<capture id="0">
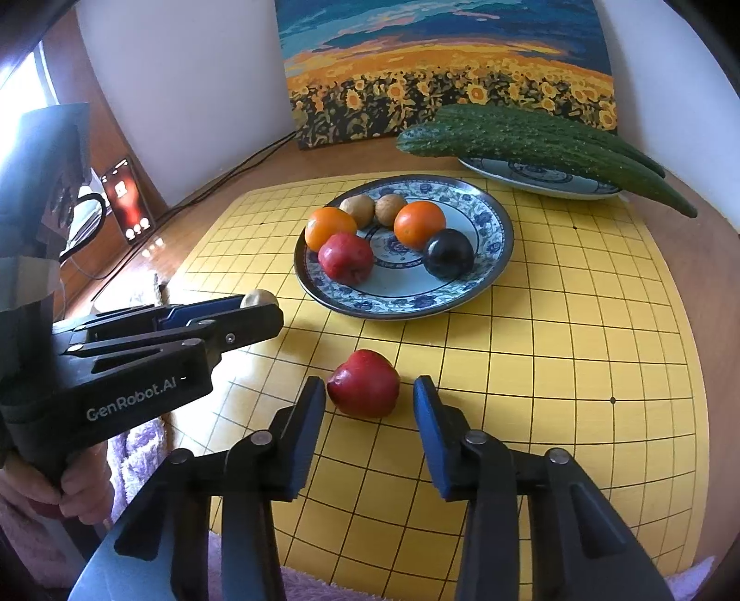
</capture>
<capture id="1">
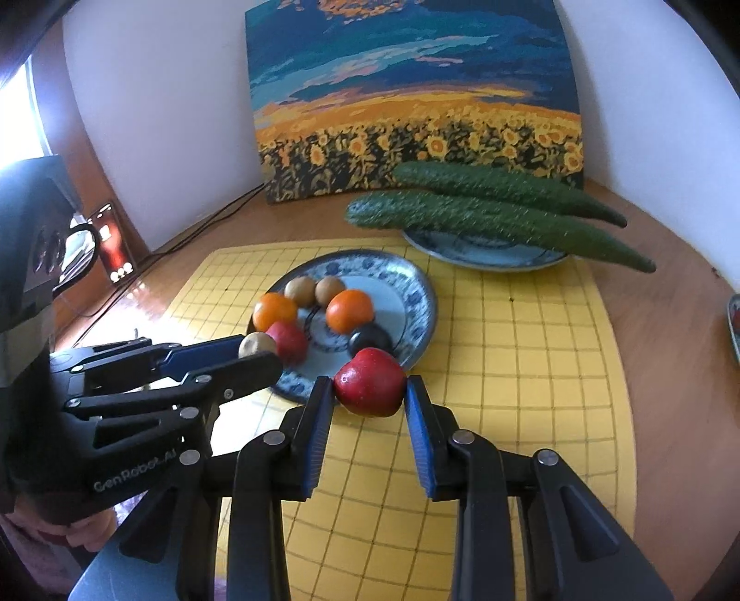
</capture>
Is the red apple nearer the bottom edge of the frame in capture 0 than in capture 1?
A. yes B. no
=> B. no
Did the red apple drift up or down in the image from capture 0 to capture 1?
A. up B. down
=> B. down
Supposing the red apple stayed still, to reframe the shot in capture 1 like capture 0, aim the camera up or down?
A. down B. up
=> A. down
